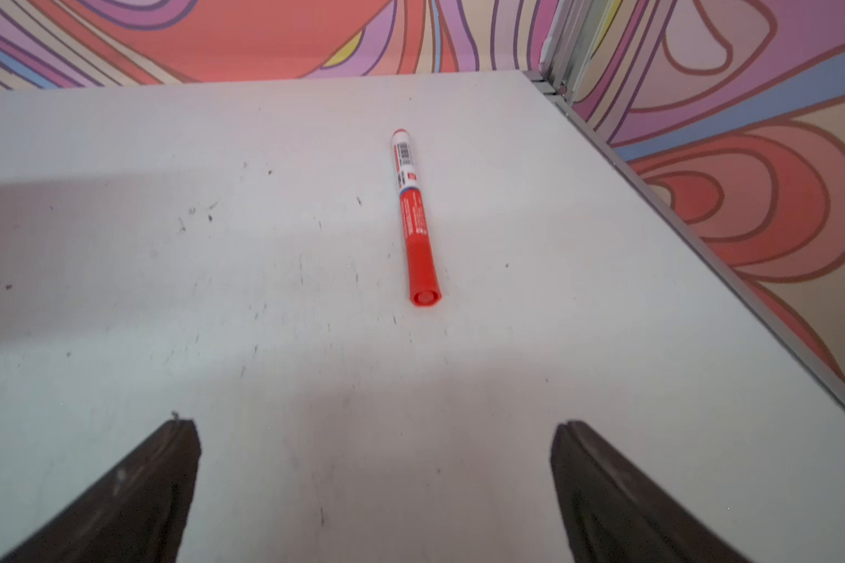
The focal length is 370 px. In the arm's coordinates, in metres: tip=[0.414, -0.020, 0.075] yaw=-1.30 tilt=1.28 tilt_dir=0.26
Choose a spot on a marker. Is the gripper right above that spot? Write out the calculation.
Marker: pixel (426, 294)
Where the gripper would land: (374, 508)
Gap right in the image: about 0.025 m
Gap up in the image: about 0.090 m
Image right, in the arm's axes = (cos(yaw), sin(yaw)) = (cos(-1.30), sin(-1.30)) = (0.267, -0.964)
Image up, in the arm's axes = (-sin(yaw), cos(yaw)) = (0.964, 0.267)
Move = gap right * image right + gap up * image up = 0.025 * (0.267, -0.964) + 0.090 * (0.964, 0.267) = (0.093, 0.000) m
New position = tip + move = (0.414, -0.020) + (0.093, 0.000) = (0.507, -0.020) m
Distance to move = sqrt(0.093^2 + 0.000^2) = 0.093 m
Lined up (within 0.02 m)? 0.093 >= 0.02, so no
